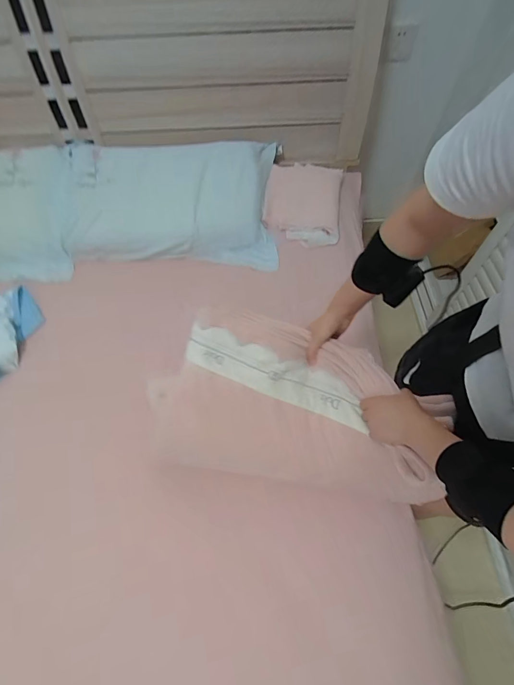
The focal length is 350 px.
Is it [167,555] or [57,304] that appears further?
[57,304]

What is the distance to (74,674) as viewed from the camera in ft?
2.021

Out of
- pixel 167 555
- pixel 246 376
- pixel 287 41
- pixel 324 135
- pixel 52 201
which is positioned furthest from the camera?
pixel 324 135

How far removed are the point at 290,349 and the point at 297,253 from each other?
1.708 feet

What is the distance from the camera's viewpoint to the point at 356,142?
121.0cm

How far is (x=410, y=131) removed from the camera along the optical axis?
1213mm

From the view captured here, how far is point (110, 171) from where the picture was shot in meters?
1.046

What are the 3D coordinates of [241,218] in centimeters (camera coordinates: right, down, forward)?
(-5.4, -42.7, 120.1)

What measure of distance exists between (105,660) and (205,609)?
19.7 cm

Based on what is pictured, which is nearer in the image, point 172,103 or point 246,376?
point 246,376

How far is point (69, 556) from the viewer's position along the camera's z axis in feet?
2.364

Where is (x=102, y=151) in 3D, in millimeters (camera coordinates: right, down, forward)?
(-502, -620, 1126)

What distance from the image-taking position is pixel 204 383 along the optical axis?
2.080 ft

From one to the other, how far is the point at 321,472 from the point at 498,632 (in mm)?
914

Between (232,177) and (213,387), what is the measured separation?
0.815m

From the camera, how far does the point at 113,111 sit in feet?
3.566

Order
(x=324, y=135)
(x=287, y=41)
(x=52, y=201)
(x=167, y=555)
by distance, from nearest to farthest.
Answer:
(x=167, y=555), (x=287, y=41), (x=52, y=201), (x=324, y=135)

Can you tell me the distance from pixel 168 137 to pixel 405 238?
1.030 m

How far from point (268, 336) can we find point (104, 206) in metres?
0.783

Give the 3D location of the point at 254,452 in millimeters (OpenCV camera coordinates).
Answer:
(-5, 204, 645)

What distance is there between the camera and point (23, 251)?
1076mm

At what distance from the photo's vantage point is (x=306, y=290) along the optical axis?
109.4 centimetres

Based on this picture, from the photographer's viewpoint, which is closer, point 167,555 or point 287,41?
point 167,555
